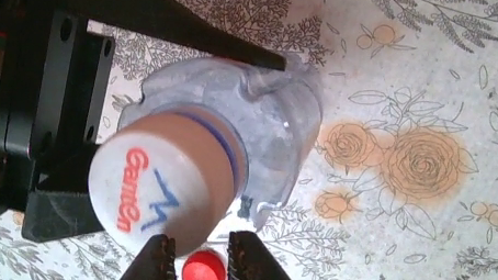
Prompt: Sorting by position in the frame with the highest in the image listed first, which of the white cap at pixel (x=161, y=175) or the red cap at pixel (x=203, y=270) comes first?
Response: the white cap

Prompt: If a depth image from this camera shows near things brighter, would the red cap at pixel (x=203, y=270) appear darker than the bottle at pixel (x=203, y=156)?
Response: yes

